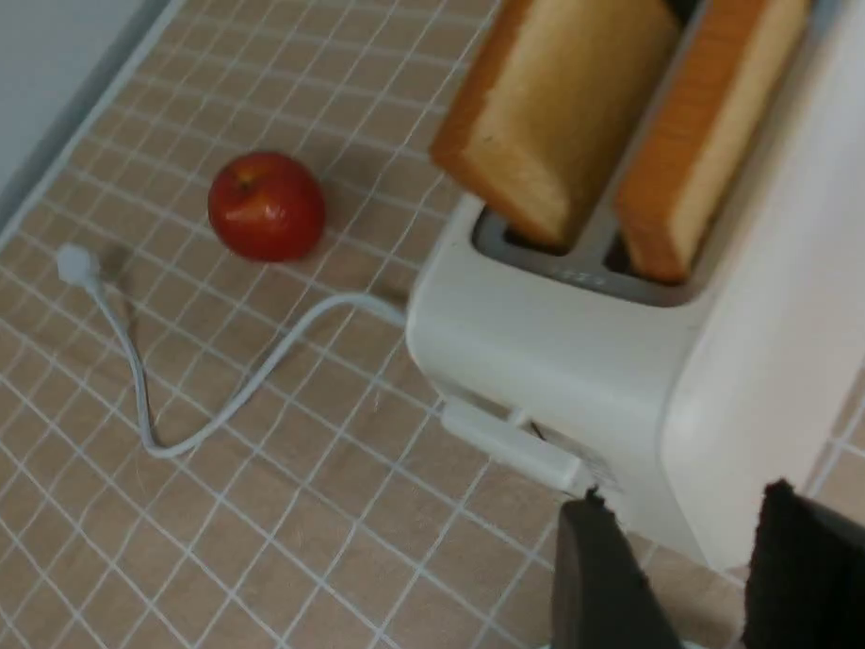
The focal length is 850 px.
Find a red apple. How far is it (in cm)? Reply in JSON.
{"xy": [264, 196], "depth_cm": 57.1}
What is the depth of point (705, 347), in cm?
26.8
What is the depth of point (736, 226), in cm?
28.0
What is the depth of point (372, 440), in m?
0.514
